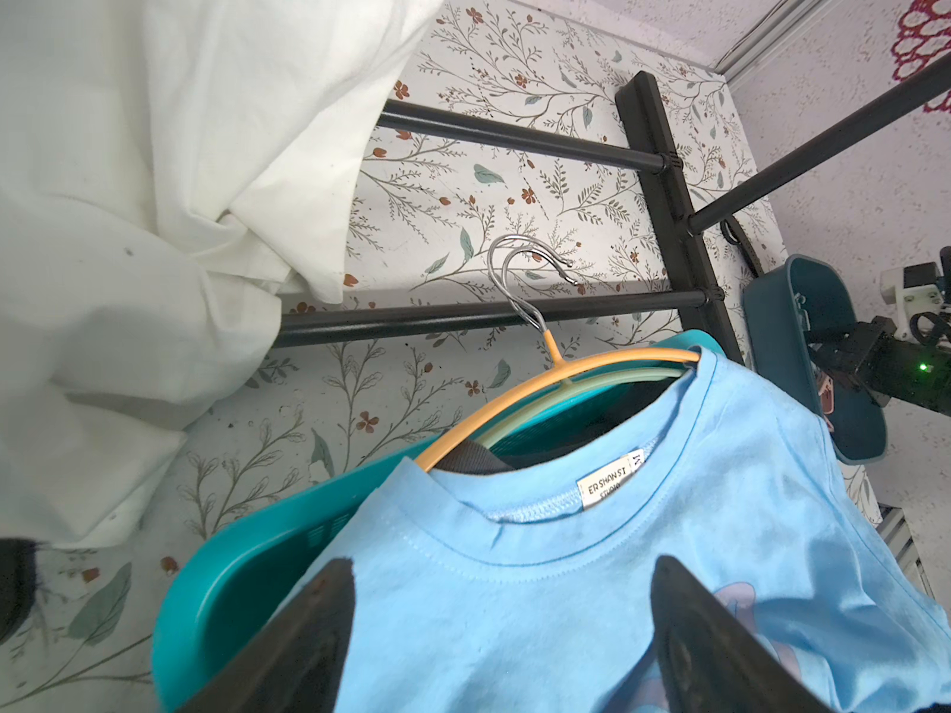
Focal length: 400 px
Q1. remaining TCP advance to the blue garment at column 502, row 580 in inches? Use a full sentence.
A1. The axial distance from the jaws to the blue garment is 2 in.

